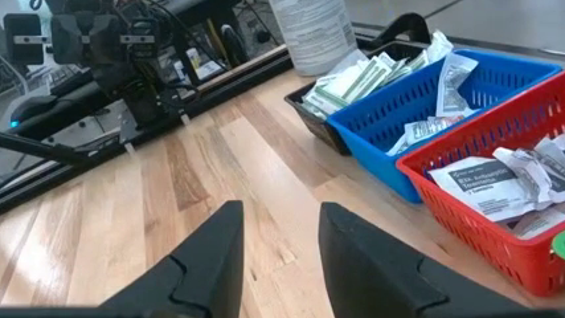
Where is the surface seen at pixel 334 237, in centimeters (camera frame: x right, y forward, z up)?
(1.1, 9.3, -1.7)

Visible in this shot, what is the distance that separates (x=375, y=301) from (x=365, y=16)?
12.745 ft

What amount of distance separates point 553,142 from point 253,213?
252 mm

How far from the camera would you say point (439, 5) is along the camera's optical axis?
3.21 meters

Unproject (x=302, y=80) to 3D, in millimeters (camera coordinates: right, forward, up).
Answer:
(30, 696, 128)

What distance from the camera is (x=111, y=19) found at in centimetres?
52.4

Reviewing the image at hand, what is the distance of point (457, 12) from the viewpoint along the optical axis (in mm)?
3051

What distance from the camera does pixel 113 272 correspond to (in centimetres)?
42.3

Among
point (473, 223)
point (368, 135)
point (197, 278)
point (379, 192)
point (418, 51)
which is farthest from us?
point (418, 51)

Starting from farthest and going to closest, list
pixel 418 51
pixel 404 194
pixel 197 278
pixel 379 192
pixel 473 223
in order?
pixel 418 51
pixel 379 192
pixel 404 194
pixel 473 223
pixel 197 278

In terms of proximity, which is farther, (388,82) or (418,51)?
(418,51)

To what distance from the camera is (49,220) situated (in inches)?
23.36

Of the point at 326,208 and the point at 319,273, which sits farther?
the point at 319,273

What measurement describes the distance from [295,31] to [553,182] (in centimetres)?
45.5

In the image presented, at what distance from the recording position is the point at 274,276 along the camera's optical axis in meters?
0.34

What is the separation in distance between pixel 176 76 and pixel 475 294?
78.6cm

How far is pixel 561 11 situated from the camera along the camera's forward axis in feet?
8.06

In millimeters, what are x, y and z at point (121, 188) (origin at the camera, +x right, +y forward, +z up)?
(-231, 594, -43)

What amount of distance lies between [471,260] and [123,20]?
496 mm

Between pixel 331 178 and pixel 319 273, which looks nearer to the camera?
pixel 319 273

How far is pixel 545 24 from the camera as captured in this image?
93.94 inches

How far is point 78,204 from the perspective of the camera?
1.967 feet

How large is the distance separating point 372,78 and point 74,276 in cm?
37.2
